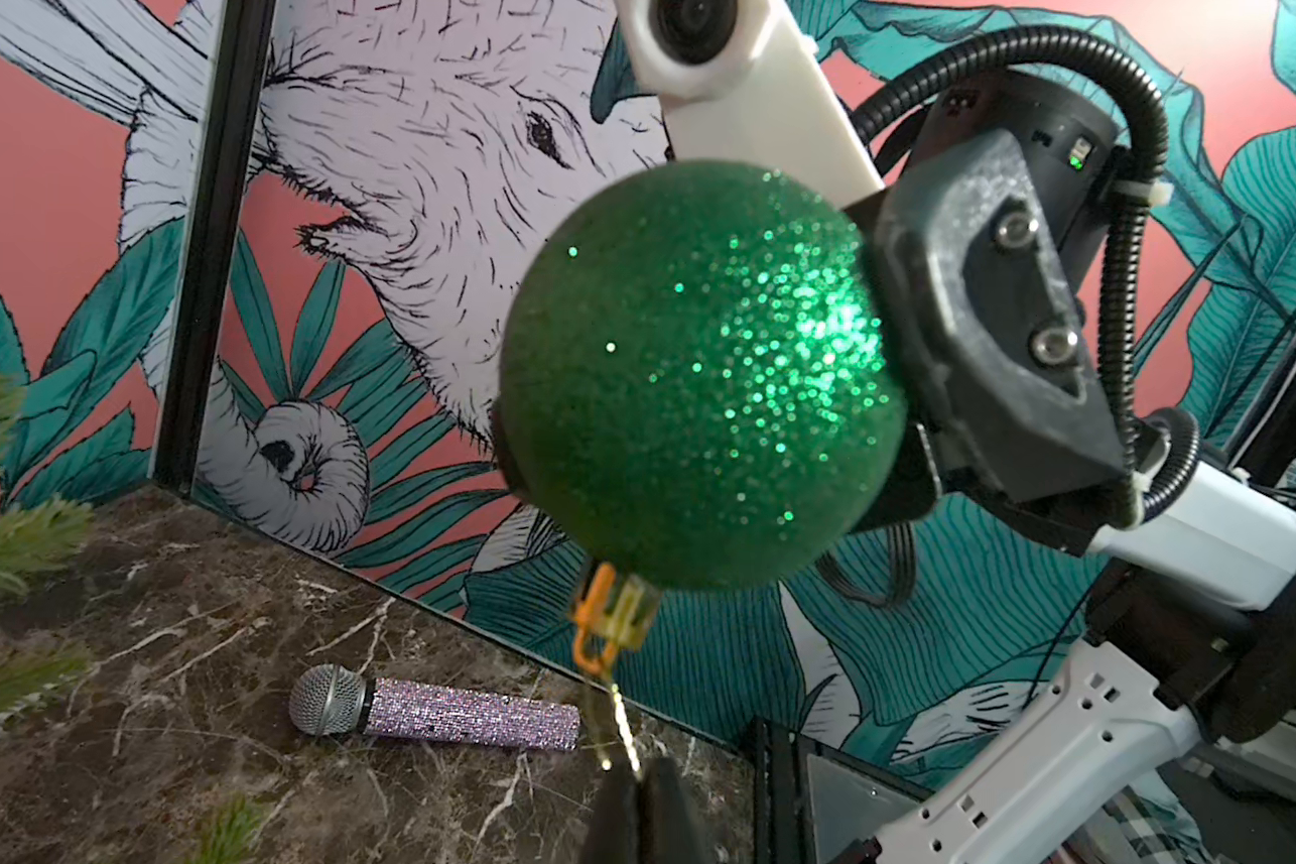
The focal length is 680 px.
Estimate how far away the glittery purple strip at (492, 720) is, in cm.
58.2
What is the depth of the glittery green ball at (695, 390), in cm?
8.0
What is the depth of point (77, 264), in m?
0.61
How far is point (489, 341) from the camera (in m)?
0.71
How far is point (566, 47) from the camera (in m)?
0.63
